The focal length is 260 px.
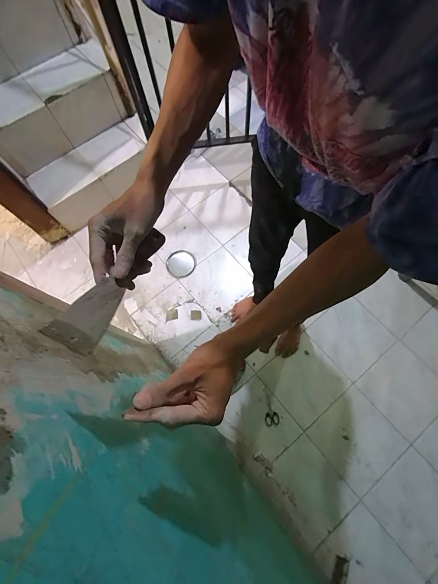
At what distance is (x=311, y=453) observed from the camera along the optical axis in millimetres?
1064

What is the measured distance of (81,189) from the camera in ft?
4.341

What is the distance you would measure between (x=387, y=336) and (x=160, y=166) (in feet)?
4.108

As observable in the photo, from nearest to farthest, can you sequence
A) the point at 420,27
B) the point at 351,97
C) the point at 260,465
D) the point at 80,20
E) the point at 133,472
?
the point at 420,27
the point at 351,97
the point at 133,472
the point at 260,465
the point at 80,20

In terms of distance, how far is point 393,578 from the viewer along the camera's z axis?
92.9cm

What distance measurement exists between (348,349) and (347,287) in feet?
3.362

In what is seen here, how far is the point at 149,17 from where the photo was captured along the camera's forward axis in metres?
0.859

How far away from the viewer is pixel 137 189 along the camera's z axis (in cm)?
32.4

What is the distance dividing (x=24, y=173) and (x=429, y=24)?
161.3 cm

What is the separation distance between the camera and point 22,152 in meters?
1.193

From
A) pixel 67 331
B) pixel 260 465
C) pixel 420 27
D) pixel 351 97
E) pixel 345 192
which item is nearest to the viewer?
pixel 420 27

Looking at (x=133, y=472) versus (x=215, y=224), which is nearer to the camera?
(x=133, y=472)

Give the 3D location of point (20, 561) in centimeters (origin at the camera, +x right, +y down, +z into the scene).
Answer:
(-12.7, 17.2, 16.8)

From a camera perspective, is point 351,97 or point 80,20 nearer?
point 351,97

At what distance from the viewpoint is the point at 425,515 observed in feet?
3.210

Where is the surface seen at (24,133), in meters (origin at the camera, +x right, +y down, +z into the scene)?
(-0.855, -0.695, 1.151)

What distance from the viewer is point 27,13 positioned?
108.1cm

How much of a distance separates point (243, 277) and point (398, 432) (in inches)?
36.46

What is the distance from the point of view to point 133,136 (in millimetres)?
1356

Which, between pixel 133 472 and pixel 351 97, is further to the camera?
pixel 133 472

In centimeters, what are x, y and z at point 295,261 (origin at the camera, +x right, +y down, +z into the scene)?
(39.3, -15.4, 134.0)

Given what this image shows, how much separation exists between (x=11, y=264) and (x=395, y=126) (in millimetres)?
1706

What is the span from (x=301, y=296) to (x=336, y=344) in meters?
1.030
